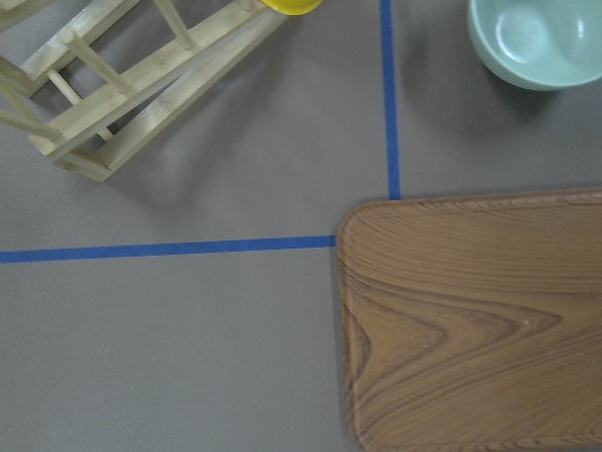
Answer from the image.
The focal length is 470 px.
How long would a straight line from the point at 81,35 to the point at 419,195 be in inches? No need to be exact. 13 inches
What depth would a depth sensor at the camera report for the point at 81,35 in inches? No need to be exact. 16 inches
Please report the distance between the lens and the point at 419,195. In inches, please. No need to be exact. 16 inches
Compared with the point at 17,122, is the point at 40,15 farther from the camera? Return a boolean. true
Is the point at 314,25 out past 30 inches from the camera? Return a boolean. false
